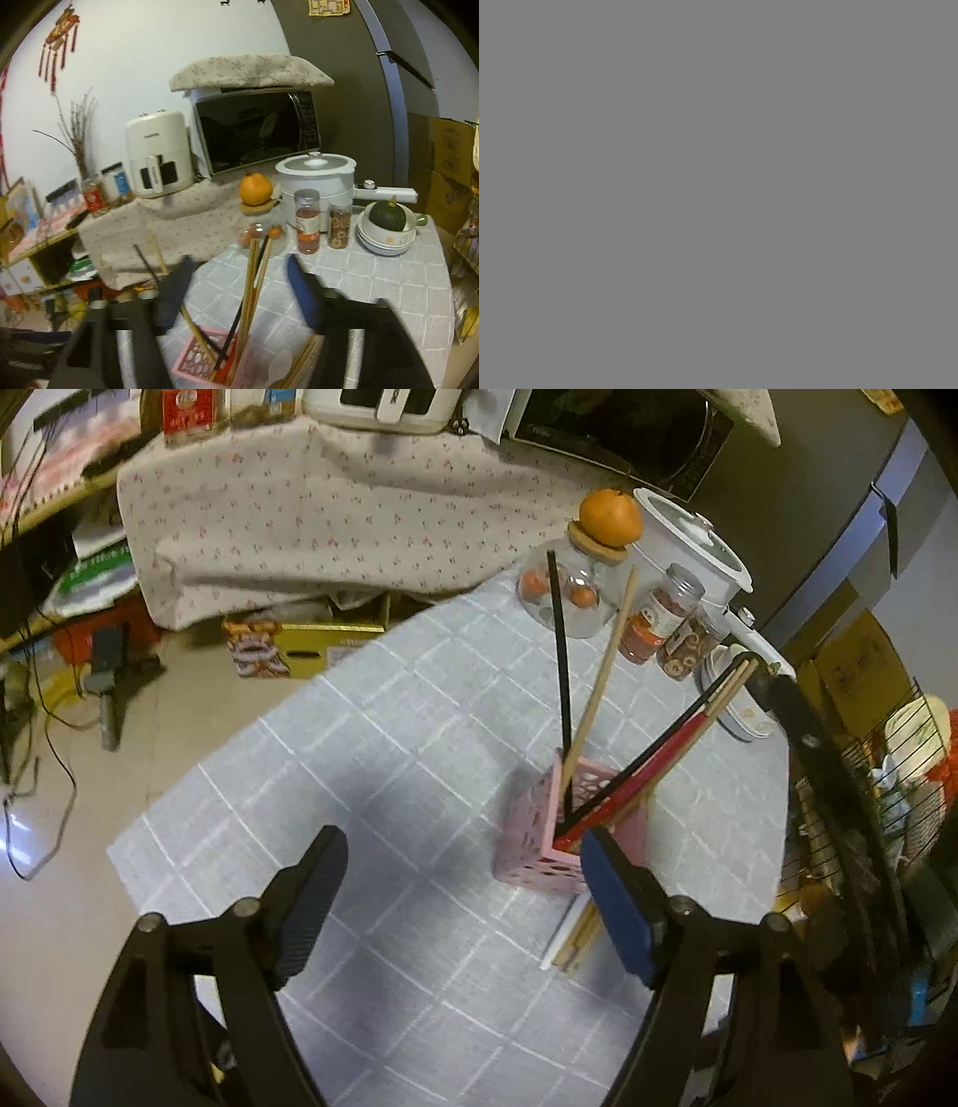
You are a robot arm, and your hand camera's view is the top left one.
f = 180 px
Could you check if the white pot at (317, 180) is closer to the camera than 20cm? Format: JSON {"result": false}
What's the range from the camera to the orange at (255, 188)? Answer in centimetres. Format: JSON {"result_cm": 40.2}
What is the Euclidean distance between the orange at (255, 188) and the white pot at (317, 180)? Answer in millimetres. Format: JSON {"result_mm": 148}
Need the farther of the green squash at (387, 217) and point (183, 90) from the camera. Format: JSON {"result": "point (183, 90)"}
